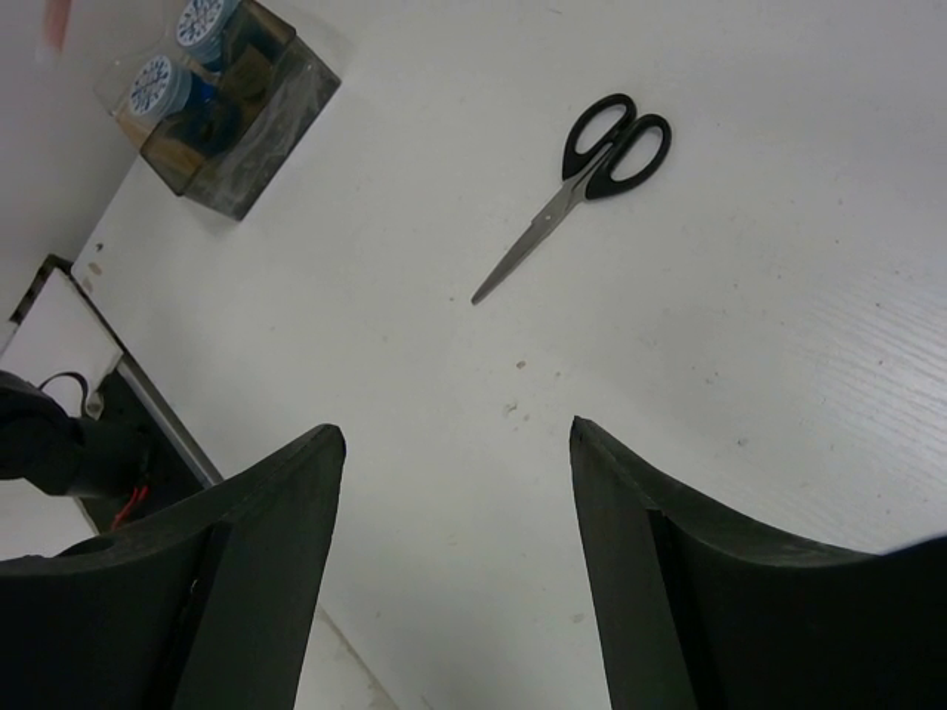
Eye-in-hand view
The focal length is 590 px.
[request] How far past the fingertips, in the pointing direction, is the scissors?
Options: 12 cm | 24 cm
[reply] 24 cm
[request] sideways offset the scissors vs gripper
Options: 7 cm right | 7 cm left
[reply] 7 cm right
